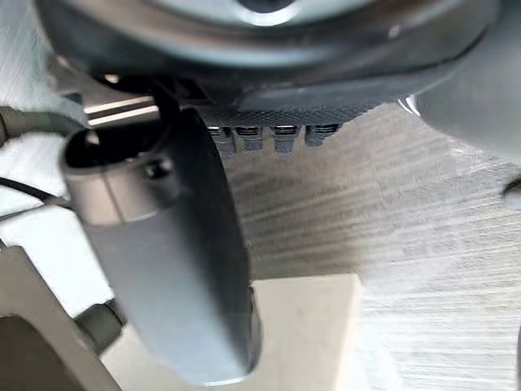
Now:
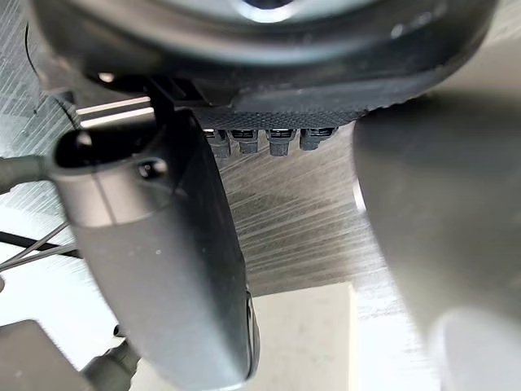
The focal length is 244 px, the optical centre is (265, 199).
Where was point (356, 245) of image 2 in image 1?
[365, 236]
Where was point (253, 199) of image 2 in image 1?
[262, 180]
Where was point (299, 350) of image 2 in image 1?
[293, 333]
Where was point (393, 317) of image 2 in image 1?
[400, 315]
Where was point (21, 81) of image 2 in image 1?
hidden
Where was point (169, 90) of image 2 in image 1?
on the gripper
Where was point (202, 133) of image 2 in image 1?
on the gripper
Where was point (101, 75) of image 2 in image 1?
on the gripper
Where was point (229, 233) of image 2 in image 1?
on the gripper
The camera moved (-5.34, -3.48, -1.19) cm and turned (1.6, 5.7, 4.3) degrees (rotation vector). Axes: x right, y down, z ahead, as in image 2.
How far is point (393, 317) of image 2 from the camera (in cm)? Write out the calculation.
In image 1: (400, 315)
Lens distortion: small
Without the rotation = (400, 315) rotated by (-1.6, -5.7, -4.3) degrees = (379, 308)
Shift in x = 379 - 393 = -14 px
Pixels from centre = 379 - 265 = 114 px
Depth = (focal length * move right - pixels from centre * move ahead) / shift = (244 * (-5.34) - 114 * (-1.19)) / (-14) = (-1302.96 - (-135.66)) / (-14) = -1167.3 / (-14) = 83.4 cm
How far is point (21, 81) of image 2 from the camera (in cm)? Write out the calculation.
In image 1: hidden, so can't triangulate
Depth ~ 72.9 cm
